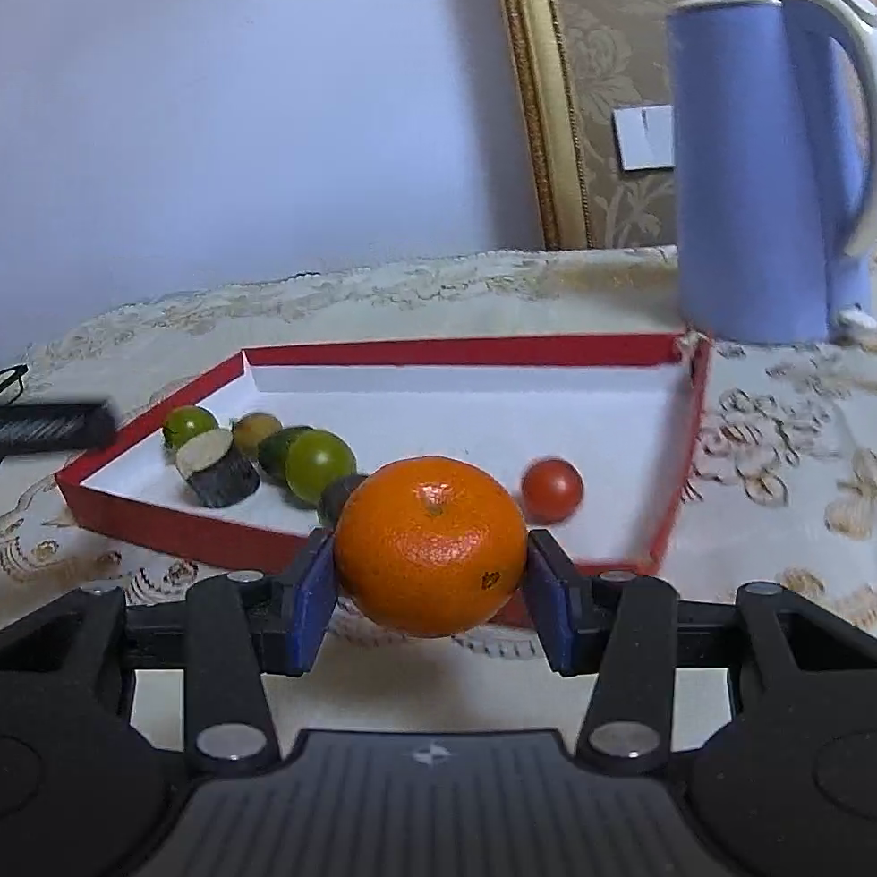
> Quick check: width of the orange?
3.6 cm.
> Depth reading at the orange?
11.7 cm.
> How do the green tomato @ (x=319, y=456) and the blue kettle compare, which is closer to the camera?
The green tomato.
